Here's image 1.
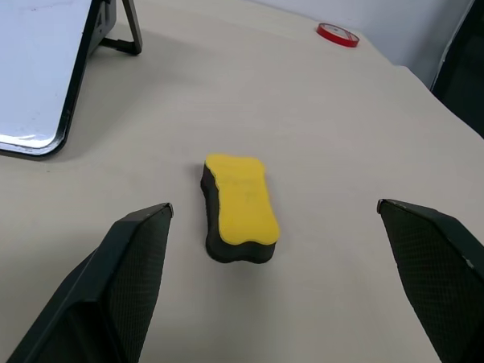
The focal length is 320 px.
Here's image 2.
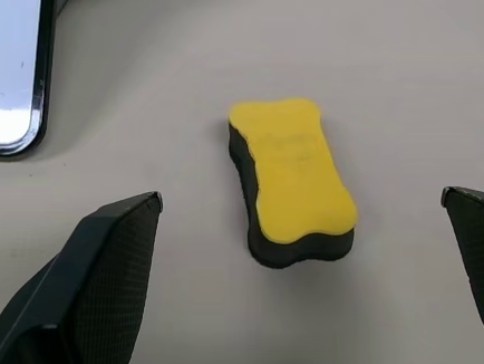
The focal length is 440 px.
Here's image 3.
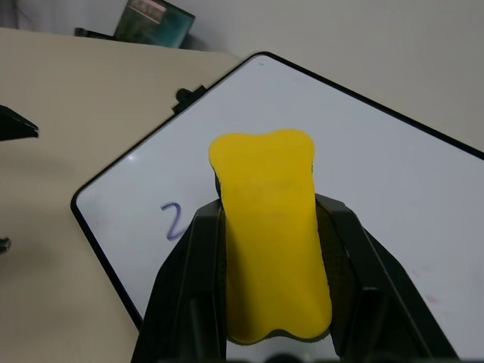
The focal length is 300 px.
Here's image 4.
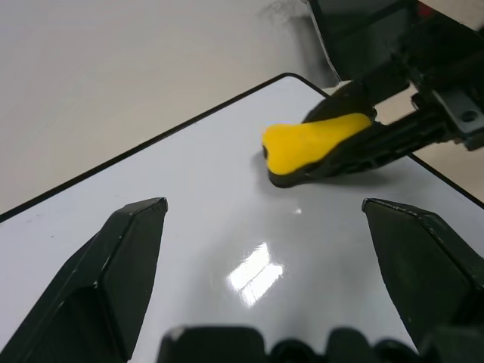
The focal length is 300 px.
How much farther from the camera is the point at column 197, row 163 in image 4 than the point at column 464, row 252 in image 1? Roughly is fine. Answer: 5 in
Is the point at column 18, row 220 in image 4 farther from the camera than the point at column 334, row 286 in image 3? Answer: yes
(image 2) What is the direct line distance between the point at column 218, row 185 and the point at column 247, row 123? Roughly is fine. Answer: 1 in
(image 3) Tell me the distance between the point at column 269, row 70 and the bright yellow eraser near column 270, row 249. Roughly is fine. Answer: 7 in
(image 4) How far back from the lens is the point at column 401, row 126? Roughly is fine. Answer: 6 in
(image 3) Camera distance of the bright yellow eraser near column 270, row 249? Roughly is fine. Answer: 3 in
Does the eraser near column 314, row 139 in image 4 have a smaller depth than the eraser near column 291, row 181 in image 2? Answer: no
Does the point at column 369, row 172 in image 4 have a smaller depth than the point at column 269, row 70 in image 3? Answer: yes
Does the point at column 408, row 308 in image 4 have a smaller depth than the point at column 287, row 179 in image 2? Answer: yes
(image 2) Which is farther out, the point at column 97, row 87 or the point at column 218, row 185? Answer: the point at column 97, row 87
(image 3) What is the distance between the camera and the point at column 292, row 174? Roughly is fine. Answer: 4 in
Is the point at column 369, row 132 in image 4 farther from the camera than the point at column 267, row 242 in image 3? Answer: yes
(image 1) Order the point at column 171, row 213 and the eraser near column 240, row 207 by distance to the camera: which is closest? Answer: the point at column 171, row 213
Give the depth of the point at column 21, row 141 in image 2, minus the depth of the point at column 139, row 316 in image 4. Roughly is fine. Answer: 4 in
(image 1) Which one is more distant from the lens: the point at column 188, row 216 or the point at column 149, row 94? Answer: the point at column 149, row 94
